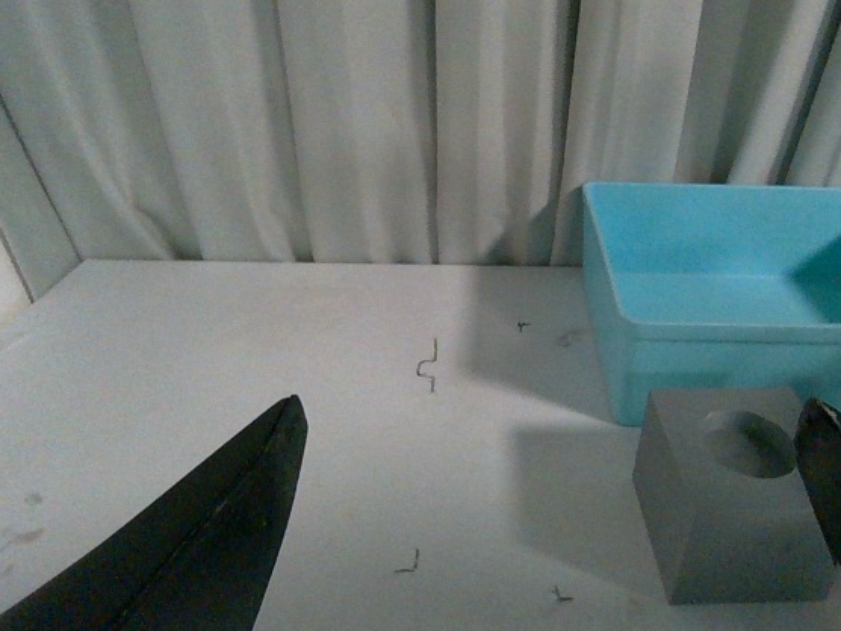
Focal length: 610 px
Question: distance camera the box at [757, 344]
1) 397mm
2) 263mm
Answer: 1

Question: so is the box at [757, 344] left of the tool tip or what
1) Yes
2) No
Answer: 2

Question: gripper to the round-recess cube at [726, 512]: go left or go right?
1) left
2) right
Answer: 2

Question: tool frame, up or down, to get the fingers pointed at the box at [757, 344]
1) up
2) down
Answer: 2

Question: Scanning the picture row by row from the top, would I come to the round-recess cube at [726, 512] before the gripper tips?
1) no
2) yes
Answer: 1

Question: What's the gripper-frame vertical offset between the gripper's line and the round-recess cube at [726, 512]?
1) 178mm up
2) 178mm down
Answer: 2

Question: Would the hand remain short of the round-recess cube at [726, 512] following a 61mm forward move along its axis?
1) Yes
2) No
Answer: 1

